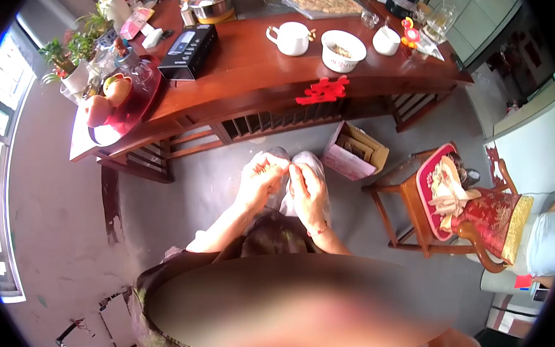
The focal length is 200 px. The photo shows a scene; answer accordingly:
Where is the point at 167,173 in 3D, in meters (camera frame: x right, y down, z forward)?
(-0.699, -0.001, 1.107)

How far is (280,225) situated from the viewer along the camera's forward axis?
420mm

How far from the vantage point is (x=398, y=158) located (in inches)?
45.96

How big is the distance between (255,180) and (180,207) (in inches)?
35.97

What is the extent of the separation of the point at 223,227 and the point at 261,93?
0.412 m

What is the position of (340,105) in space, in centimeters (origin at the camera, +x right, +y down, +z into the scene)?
(35.6, -38.5, 102.0)

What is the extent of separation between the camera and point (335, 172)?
1214 millimetres

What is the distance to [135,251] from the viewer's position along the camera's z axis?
95.5cm

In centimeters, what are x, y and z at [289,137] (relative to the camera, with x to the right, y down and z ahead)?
(7.1, -21.7, 115.6)

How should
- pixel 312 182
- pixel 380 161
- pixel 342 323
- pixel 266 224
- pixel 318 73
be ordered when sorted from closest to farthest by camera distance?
pixel 342 323, pixel 312 182, pixel 266 224, pixel 318 73, pixel 380 161

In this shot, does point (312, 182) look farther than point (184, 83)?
No

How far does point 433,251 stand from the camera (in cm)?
62.1

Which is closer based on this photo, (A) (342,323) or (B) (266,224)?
(A) (342,323)

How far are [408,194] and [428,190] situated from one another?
116 millimetres

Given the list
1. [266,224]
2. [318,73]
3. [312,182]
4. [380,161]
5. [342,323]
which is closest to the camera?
[342,323]

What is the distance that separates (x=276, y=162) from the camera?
1.207 feet

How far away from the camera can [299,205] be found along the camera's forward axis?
13.93 inches

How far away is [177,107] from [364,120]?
3.915 feet

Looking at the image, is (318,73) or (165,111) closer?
(165,111)

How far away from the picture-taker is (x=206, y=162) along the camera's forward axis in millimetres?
1133

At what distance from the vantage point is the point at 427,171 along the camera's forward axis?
2.277ft

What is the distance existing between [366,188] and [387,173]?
20.8 cm

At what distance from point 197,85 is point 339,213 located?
1.035 meters
